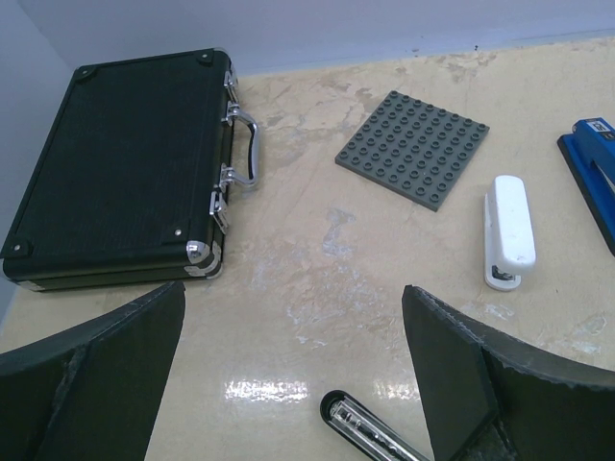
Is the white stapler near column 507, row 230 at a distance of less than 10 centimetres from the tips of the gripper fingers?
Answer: no
